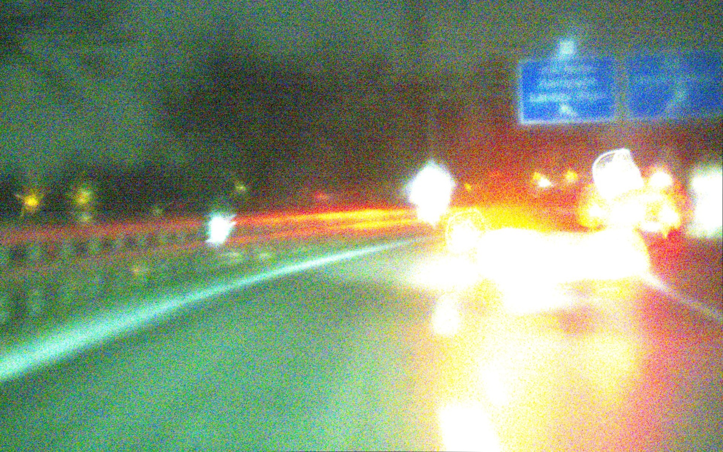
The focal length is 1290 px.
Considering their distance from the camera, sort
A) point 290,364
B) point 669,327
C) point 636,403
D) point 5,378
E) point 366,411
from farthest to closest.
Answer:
point 669,327 → point 290,364 → point 5,378 → point 636,403 → point 366,411

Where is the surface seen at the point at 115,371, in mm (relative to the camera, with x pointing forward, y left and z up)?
(11413, 2152, -1317)

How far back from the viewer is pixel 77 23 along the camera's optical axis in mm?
24641

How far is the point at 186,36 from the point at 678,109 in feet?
91.3

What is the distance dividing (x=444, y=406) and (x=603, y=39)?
52371 mm

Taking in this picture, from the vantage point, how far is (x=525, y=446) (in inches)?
324

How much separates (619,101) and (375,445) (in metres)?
53.6

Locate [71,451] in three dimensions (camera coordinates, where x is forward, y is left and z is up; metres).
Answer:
(7.71, 1.72, -1.36)

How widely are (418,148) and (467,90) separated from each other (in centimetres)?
360

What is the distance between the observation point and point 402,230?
62024mm

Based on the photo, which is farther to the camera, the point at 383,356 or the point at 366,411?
the point at 383,356

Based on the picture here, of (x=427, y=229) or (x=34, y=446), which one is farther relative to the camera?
(x=427, y=229)

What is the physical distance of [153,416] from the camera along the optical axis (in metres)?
9.14

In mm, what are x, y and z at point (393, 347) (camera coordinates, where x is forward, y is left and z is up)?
(13338, -356, -1297)

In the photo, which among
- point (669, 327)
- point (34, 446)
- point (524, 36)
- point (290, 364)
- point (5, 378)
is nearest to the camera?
point (34, 446)

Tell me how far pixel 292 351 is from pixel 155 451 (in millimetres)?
5162

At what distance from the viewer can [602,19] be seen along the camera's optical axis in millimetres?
59893

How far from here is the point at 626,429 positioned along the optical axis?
8876 mm

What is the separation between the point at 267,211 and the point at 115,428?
4058 centimetres

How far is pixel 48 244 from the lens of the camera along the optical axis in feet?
53.5

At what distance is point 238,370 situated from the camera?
37.7ft

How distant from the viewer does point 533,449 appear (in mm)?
8182

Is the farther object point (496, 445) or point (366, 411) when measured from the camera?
point (366, 411)
